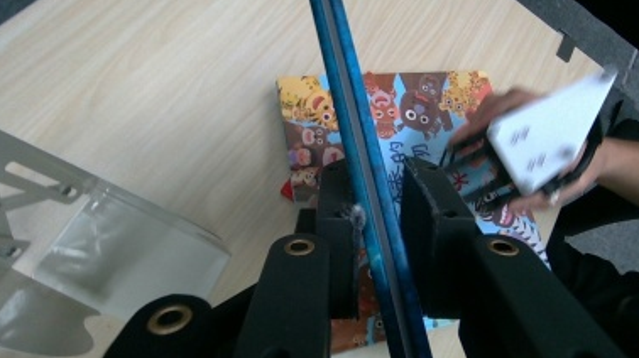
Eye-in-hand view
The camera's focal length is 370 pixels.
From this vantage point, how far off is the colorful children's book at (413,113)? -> 15.9 inches
